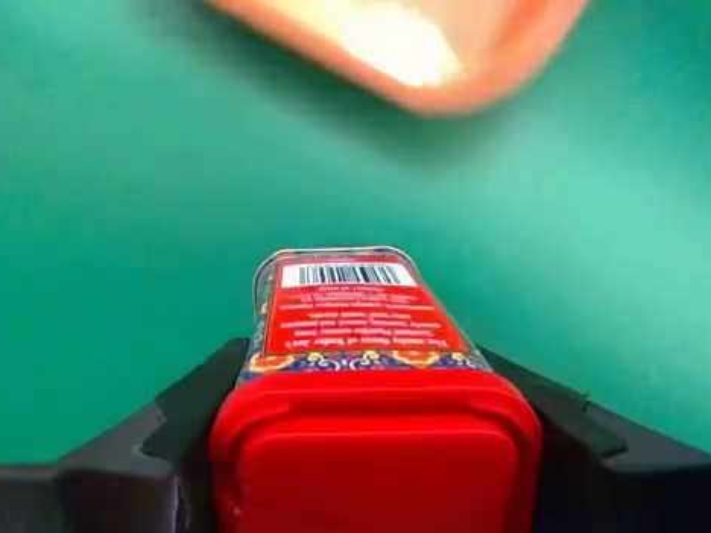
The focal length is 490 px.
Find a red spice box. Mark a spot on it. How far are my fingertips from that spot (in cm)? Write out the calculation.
Where the fingertips would meet: at (350, 359), depth: about 10.9 cm
Red spice box: at (377, 439), depth: about 6.4 cm
Forward = object depth - fingertip depth = 6.4 - 10.9 = -4.5 cm
Right of the fingertips: about -0.1 cm
Down from the fingertips: about 0.3 cm
Straight-line distance = sqrt(forward^2 + right^2 + down^2) = sqrt((-4.5)^2 + (-0.1)^2 + 0.3^2) = 4.5 cm
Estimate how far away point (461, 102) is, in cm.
21.9
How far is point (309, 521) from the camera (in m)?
0.067
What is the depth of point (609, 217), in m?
0.216
